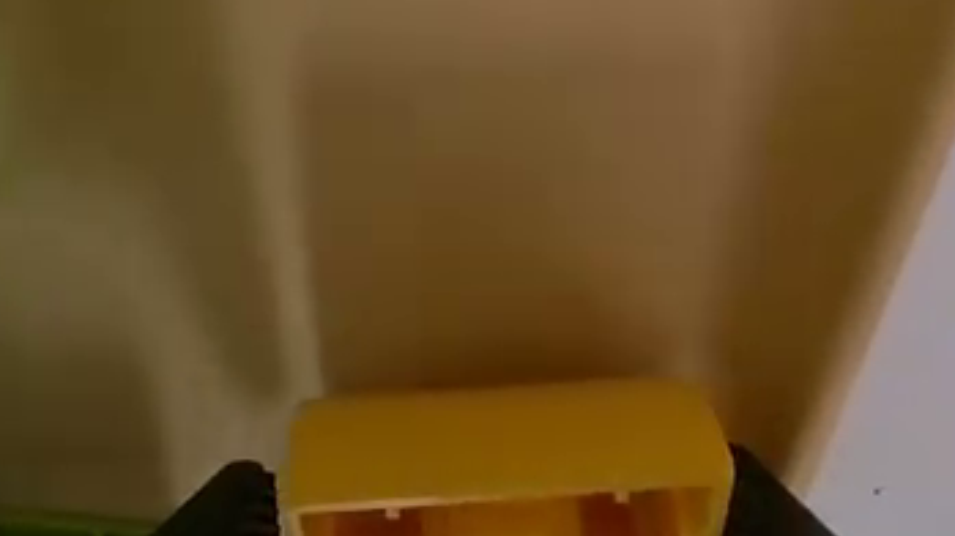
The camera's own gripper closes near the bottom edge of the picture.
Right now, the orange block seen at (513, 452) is 2.3 cm from the gripper tips.
